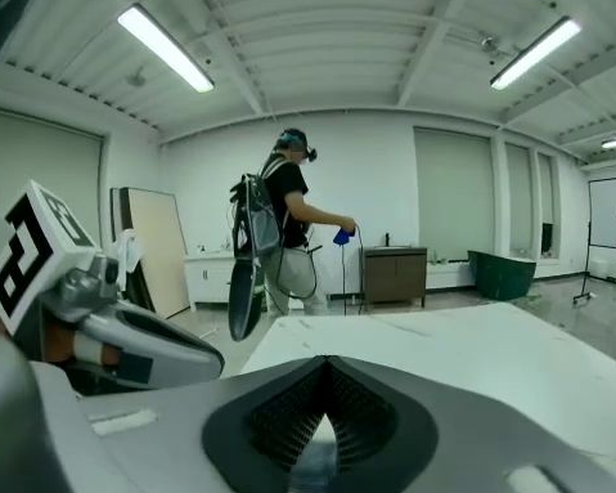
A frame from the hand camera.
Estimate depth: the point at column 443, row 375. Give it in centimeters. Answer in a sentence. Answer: From the viewpoint of this photo, the point at column 443, row 375 is 22.4 cm away.
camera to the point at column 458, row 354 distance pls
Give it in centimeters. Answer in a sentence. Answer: The point at column 458, row 354 is at a depth of 25.9 cm.
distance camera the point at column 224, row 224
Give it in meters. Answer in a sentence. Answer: The point at column 224, row 224 has a depth from the camera of 2.942 m.
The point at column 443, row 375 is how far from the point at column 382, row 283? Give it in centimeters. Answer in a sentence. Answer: The point at column 443, row 375 lies at a distance from the point at column 382, row 283 of about 204.5 cm.
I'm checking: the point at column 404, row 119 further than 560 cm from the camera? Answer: no
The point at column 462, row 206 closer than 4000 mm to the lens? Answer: yes
